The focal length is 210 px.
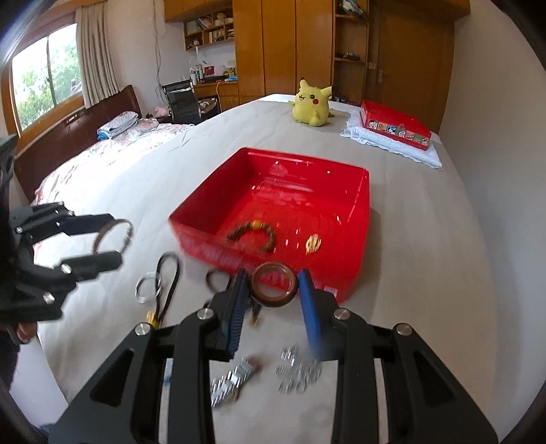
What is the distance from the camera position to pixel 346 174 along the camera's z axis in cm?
35.9

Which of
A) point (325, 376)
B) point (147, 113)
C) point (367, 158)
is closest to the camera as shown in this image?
point (325, 376)

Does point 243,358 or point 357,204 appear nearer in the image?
point 243,358

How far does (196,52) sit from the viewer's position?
2.298 meters

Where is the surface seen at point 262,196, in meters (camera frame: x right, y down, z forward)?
(-0.021, -0.048, 0.395)

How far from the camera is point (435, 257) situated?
0.276m

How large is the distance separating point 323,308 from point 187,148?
613 mm

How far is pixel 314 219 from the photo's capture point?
13.68 inches

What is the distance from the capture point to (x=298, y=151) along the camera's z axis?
521mm

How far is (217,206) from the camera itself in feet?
1.164

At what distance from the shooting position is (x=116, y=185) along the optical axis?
0.462 metres

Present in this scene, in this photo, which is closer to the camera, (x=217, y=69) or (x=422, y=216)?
(x=422, y=216)

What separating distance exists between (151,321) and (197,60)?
11.880ft

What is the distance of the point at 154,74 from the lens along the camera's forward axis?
205.1cm

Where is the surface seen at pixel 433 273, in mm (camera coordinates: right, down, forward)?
(256, 81, 256)

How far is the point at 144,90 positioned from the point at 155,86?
0.205 meters

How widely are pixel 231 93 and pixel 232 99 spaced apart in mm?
76
